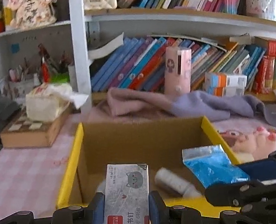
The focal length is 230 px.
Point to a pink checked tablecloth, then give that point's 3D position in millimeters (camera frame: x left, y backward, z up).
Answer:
[8,175], at (288, -450, -134)

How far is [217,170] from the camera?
17.7 centimetres

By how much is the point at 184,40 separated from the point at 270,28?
310 millimetres

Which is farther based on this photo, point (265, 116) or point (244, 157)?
point (265, 116)

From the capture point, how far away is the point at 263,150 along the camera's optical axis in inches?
17.67

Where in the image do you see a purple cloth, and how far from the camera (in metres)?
[190,106], 0.652 metres

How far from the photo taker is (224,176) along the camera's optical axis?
17.0 centimetres

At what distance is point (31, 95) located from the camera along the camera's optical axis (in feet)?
1.839

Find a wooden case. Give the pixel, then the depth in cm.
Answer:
(40, 124), 57.2 cm

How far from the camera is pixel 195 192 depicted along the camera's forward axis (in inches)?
14.35

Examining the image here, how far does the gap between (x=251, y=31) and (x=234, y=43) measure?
8.40 inches

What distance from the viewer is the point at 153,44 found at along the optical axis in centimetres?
76.4

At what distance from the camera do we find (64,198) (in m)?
0.239

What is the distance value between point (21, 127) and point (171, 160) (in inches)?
15.49

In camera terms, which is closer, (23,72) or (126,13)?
(126,13)

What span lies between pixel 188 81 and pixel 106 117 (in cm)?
28.5

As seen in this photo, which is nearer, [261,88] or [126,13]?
[126,13]

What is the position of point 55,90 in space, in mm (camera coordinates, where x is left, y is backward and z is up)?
(206, -561, 59)

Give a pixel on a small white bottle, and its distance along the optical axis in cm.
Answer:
(171,181), 39.1 cm

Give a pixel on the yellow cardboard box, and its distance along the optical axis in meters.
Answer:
(68, 175), 0.281 meters

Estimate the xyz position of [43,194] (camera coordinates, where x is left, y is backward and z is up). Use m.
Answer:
(0.181, -0.399, -0.154)

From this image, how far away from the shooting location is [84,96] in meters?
0.628
